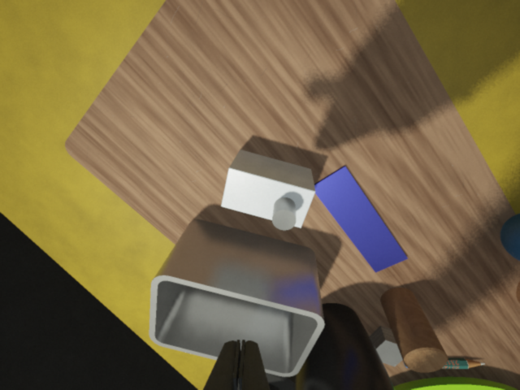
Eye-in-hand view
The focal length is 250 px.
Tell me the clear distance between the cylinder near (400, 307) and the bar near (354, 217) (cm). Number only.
2.9
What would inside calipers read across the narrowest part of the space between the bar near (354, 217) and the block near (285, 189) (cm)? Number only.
0.5
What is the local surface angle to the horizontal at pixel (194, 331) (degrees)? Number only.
90
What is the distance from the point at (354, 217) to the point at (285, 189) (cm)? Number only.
8.6
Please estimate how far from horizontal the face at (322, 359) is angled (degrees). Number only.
83
